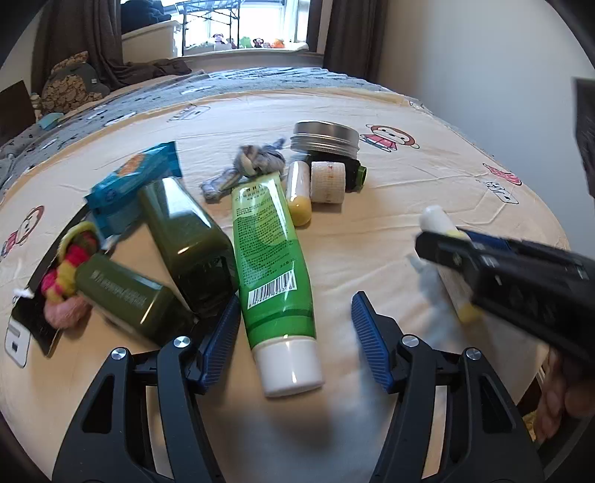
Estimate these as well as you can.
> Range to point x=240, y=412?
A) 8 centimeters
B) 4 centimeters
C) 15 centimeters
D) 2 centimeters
A
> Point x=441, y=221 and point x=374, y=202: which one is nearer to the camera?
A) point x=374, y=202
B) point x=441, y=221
B
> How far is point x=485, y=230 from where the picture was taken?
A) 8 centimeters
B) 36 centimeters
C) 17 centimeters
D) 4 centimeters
C
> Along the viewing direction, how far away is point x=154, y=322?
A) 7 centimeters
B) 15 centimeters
A
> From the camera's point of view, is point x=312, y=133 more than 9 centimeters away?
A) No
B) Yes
B
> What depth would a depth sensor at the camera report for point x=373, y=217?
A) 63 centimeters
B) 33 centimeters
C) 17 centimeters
C
